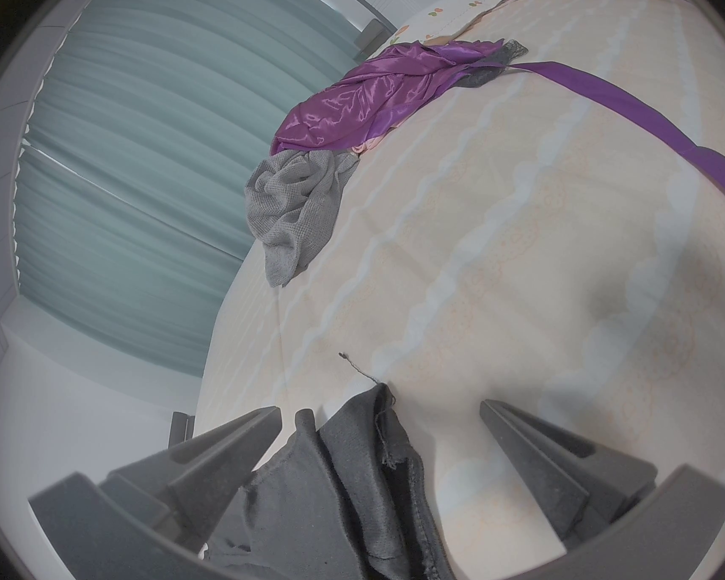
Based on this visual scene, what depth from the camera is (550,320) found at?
6.6 centimetres

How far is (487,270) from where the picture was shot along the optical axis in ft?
0.313

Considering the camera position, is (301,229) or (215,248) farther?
(215,248)

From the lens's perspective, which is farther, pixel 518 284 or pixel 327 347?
pixel 327 347

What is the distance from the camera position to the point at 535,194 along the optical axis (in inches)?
3.45

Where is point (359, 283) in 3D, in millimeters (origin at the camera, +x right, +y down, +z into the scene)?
(-2, -5, 172)

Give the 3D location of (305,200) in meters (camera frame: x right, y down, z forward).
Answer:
(-0.074, -0.116, 0.270)

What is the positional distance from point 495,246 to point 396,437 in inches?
4.06

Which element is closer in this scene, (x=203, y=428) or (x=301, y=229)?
(x=301, y=229)

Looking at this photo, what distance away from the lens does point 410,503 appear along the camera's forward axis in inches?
2.71

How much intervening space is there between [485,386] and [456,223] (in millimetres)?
91

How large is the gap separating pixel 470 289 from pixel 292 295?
0.231 metres

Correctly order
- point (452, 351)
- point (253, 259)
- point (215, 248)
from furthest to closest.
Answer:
1. point (215, 248)
2. point (253, 259)
3. point (452, 351)

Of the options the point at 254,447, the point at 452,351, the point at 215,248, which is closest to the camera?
the point at 254,447

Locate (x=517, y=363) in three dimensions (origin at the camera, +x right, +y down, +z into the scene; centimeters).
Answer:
(5.9, 2.8, 7.0)

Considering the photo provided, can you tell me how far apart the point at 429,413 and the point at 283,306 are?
24.5cm

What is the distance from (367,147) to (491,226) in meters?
0.285

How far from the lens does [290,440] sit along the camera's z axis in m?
0.146

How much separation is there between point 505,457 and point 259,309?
421 millimetres

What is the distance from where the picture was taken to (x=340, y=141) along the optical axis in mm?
307

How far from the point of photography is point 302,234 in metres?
0.244

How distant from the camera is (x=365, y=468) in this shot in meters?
0.083

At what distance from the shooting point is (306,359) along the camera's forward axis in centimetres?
18.9
